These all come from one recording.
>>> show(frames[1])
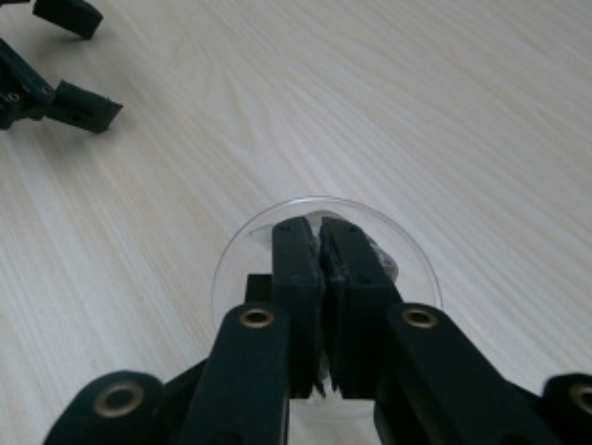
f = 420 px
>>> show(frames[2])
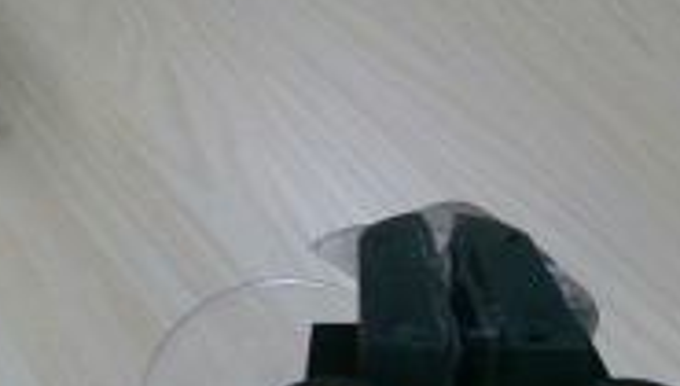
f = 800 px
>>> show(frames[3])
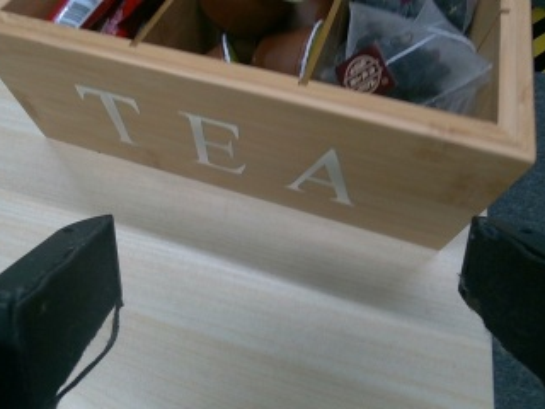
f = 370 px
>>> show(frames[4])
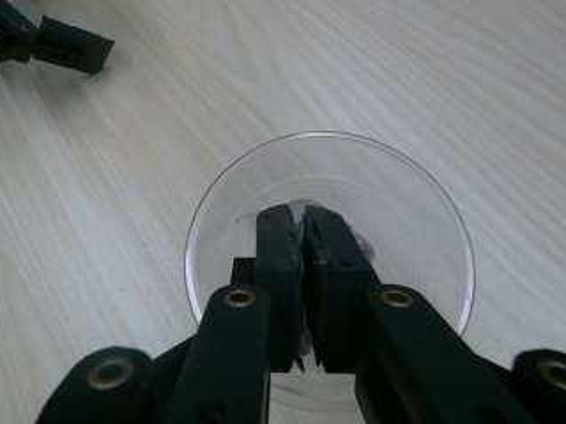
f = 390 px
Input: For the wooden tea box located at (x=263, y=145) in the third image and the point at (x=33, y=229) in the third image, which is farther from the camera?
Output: That would be the point at (x=33, y=229) in the third image.
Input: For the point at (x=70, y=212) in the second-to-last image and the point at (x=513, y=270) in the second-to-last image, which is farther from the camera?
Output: It would be the point at (x=70, y=212) in the second-to-last image.
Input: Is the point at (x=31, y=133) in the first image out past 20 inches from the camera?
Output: No.
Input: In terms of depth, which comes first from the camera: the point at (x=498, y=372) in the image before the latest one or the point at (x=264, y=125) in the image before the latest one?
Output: The point at (x=264, y=125) in the image before the latest one is closer.
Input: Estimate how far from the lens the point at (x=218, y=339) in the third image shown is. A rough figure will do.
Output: It's roughly 6 inches from the lens.
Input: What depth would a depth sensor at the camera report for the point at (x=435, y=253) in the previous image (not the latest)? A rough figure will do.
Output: Close to 7 inches.
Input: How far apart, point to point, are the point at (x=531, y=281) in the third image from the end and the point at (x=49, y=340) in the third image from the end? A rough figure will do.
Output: 9 inches
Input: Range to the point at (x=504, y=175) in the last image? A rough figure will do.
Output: It's 8 inches away.
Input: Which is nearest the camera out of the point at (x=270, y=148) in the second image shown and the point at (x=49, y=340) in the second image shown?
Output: The closer one is the point at (x=49, y=340) in the second image shown.
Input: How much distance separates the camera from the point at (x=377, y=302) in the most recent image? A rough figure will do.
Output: The point at (x=377, y=302) in the most recent image sits about 3 inches away.
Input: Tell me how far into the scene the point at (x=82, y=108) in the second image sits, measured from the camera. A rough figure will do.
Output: Roughly 13 inches.
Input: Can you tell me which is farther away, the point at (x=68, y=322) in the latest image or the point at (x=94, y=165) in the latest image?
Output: The point at (x=94, y=165) in the latest image sits farther back.
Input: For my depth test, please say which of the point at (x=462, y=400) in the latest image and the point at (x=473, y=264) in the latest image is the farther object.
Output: The farther one is the point at (x=473, y=264) in the latest image.
